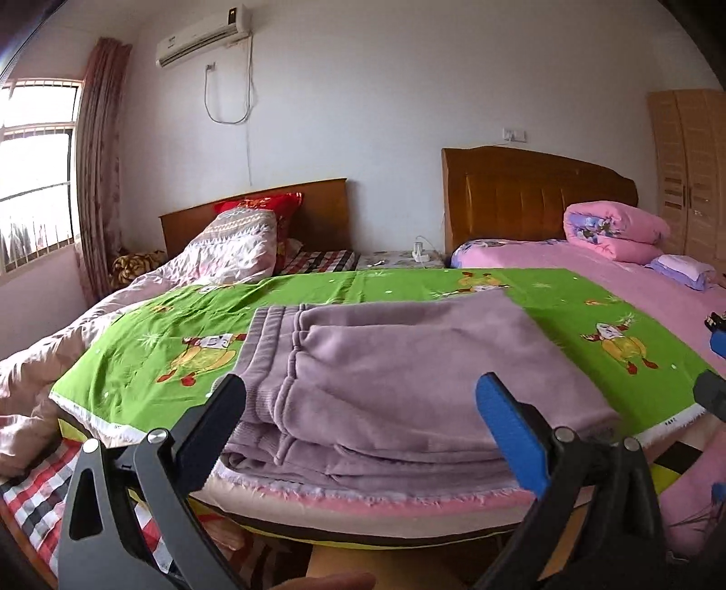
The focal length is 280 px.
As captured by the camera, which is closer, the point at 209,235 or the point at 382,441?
the point at 382,441

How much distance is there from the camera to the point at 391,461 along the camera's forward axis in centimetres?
14.1

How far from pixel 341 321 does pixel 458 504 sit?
191mm

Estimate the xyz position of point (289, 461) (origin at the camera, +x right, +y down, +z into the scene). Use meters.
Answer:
(-0.044, 0.100, 0.149)

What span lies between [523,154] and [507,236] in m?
0.580

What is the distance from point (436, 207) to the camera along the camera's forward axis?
1.649 m

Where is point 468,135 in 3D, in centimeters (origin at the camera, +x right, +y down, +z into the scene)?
(67.7, -103.6, 146.6)

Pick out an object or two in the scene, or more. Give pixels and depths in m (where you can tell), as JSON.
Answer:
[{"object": "green cartoon-print cloth", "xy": [159, 336], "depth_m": 0.375}, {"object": "window", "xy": [36, 173]}, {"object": "pink-edged board", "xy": [363, 495], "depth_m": 0.154}, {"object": "rolled pink quilt", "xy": [613, 227]}, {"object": "wardrobe", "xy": [690, 173]}, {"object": "rumpled pale quilt", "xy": [218, 259], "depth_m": 1.273}]

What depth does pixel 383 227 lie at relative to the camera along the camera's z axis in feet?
5.632

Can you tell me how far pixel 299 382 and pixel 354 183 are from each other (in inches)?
64.77

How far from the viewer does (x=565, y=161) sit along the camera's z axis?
4.500 ft

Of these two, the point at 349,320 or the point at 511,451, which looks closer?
the point at 511,451

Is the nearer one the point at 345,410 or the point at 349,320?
the point at 345,410

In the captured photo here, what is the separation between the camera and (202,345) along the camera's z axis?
366 mm

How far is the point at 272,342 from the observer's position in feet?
0.774

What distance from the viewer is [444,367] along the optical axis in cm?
20.3

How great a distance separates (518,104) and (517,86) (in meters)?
0.148

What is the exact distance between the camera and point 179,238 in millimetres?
1751
